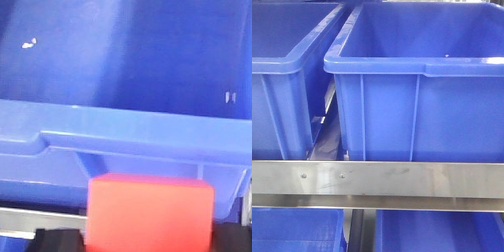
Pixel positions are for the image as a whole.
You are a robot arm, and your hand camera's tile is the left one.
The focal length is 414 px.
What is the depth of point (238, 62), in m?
0.404
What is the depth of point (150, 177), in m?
0.111
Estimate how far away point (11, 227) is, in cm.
38.1
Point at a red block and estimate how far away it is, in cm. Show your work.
Position in the image: (148, 240)
Opposite edges: (84, 238), (210, 247)
Size in pixels = √((210 - 84)² + (247 - 238)²) = 126 px
Real size ≈ 3.3 cm
Depth = focal length × real size / size in pixels = 414 × 3.3 / 126 = 10.8 cm
